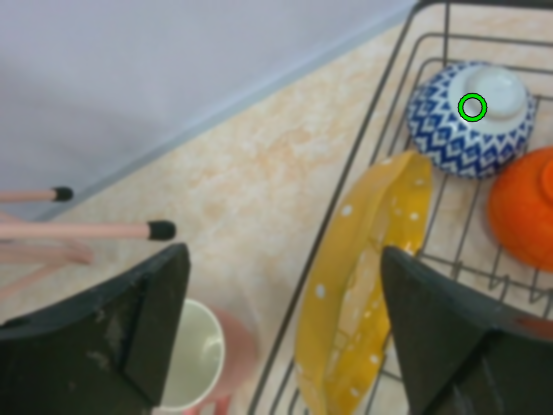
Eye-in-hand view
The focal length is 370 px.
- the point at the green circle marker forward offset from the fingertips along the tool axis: 19 centimetres
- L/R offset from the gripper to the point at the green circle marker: Right 16 centimetres
